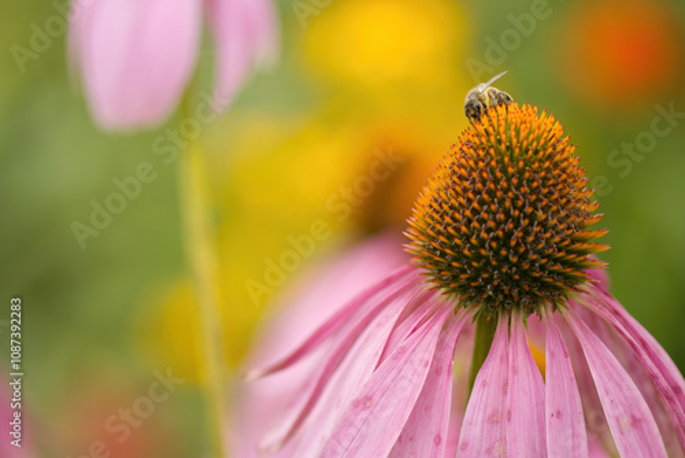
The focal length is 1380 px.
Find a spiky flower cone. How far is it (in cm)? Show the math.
Location: (508, 215)
Endpoints: (489, 309), (528, 106)
Size in the image = √((528 - 489)² + (309 - 106)²) = 207 px
True size ≈ 3.3 cm
Distance from the camera = focal length × true size / size in the image = 1380 × 3.3 / 207 = 22.0 cm
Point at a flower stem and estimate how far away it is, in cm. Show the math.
Location: (481, 346)
Endpoints: (467, 398), (488, 316)
Size in the image = √((488 - 467)² + (398 - 316)²) = 85 px
True size ≈ 1.3 cm
Distance from the camera = focal length × true size / size in the image = 1380 × 1.3 / 85 = 21.1 cm
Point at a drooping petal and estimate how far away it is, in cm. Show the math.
Location: (334, 362)
Endpoints: (263, 447), (410, 290)
Size in the image = √((410 - 263)² + (447 - 290)²) = 215 px
True size ≈ 3.5 cm
Distance from the camera = focal length × true size / size in the image = 1380 × 3.5 / 215 = 22.5 cm
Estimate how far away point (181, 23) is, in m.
0.254
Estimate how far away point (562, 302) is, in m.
0.219
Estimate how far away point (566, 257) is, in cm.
21.7
